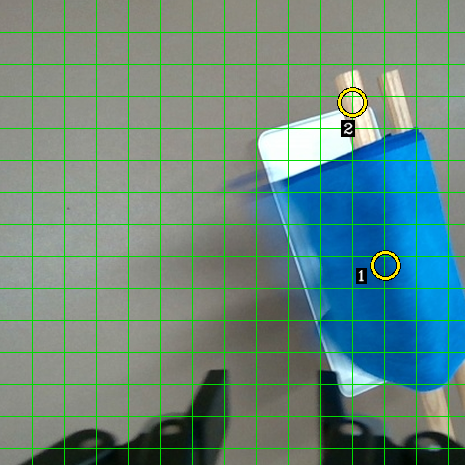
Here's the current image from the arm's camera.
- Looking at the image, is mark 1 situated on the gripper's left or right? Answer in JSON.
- {"answer": "right"}
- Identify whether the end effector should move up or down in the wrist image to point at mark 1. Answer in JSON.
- {"answer": "up"}
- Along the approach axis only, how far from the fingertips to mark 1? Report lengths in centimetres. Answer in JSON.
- {"answer_cm": 10}
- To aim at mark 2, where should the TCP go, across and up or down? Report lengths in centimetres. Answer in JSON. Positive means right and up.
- {"right_cm": 4, "up_cm": 14}
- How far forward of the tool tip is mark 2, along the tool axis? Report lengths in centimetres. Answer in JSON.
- {"answer_cm": 9}
